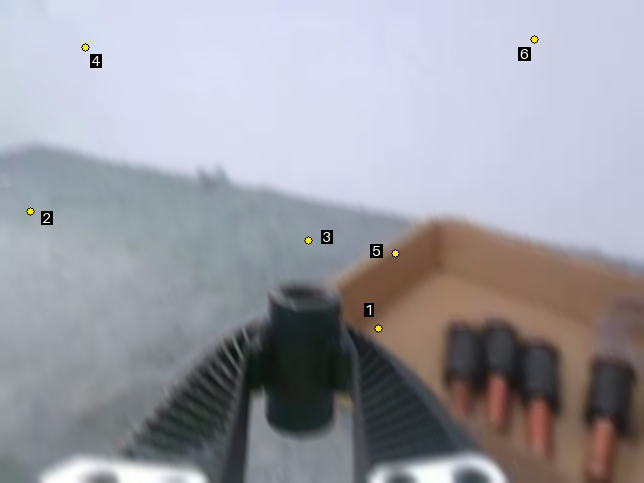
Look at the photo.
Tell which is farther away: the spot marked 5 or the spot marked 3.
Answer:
The spot marked 3, it's more distant.
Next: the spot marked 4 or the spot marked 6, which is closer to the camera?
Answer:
The spot marked 6 is nearer.
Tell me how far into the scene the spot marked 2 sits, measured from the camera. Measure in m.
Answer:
Roughly 0.417 meters.
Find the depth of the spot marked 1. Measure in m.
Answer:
It's about 0.268 meters away.
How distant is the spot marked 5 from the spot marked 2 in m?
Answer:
Around 0.346 meters, point to point.
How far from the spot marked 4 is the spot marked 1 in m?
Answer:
About 0.435 meters apart.
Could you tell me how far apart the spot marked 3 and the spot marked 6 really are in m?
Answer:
Around 0.217 meters, point to point.
